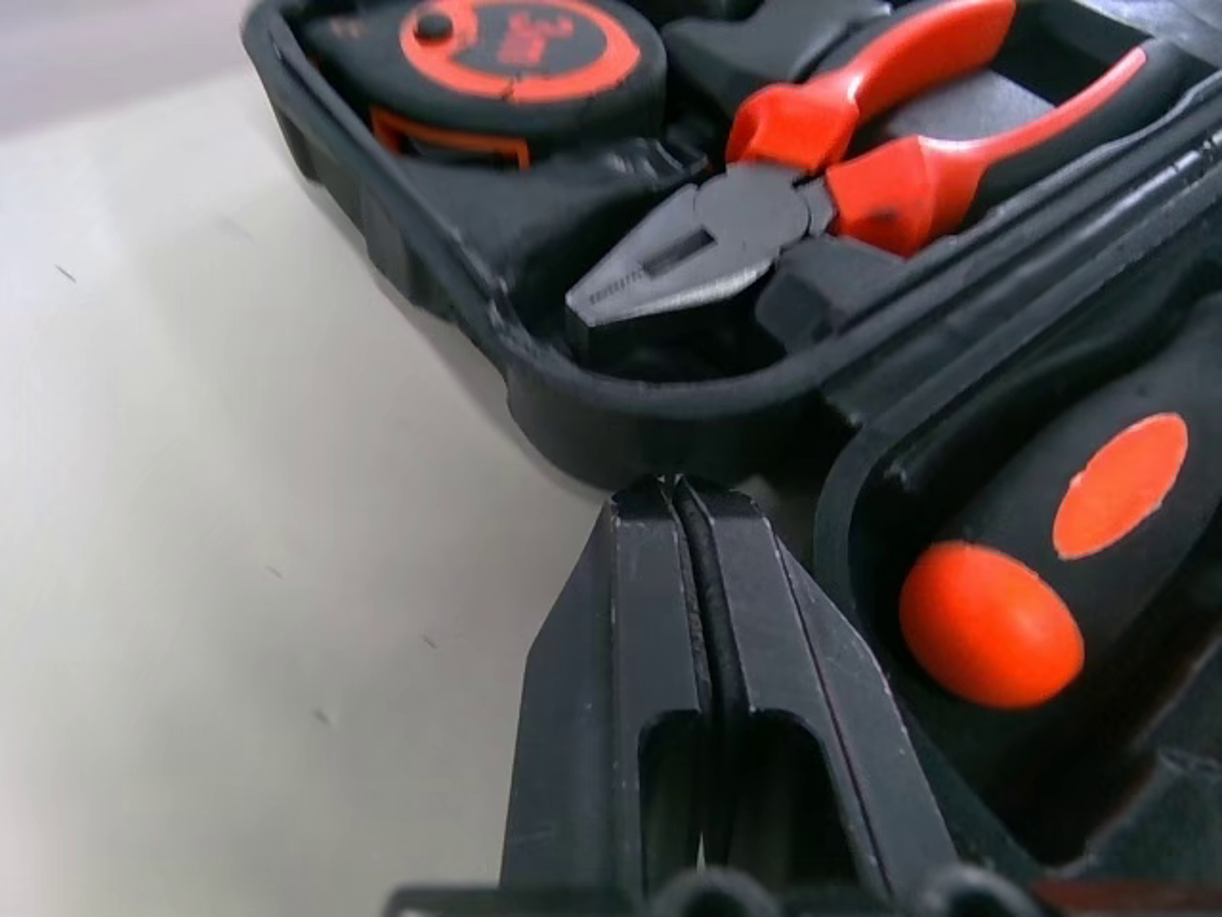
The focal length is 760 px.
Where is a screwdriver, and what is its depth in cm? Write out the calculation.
Position in the image: (1020, 600)
Edges: (1029, 443), (1173, 574)
Size in the image = √((1173 − 1029)² + (574 − 443)²) = 195 px
True size ≈ 2.4 cm
Depth = focal length × true size / size in the image = 760 × 2.4 / 195 = 9.4 cm
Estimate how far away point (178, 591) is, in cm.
10.7
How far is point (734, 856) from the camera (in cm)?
6.5
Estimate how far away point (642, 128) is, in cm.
13.3
